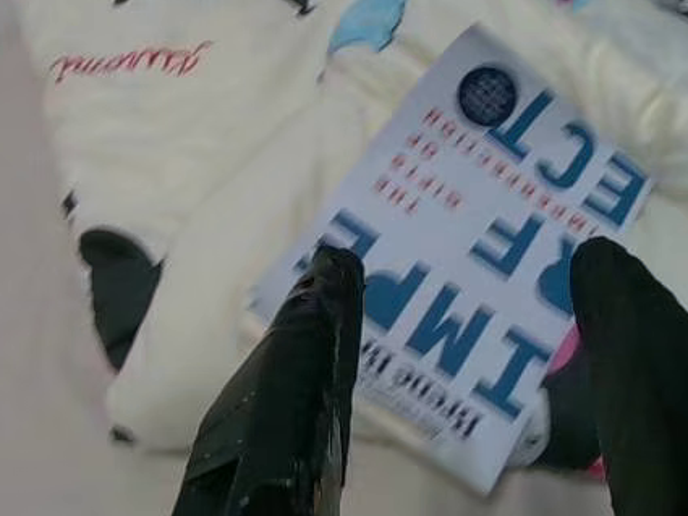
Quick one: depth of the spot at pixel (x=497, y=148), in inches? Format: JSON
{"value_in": 13.8}

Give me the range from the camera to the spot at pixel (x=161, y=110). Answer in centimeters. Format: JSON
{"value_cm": 55.4}

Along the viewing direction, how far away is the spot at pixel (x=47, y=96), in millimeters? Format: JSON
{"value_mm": 614}

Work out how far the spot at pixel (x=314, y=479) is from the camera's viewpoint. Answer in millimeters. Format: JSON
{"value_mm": 67}

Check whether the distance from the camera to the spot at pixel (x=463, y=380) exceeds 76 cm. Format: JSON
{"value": false}

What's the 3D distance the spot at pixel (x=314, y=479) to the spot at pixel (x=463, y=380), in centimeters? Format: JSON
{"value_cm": 26.1}

